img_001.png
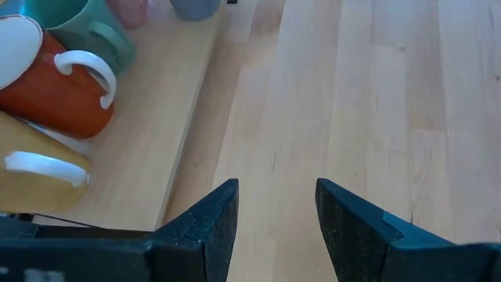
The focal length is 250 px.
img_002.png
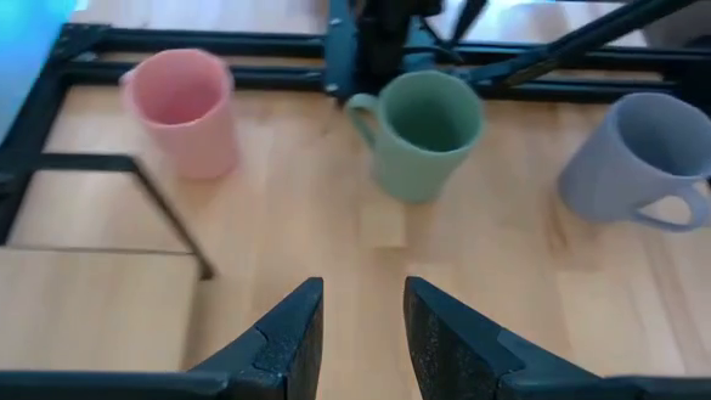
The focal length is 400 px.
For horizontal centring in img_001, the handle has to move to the right.
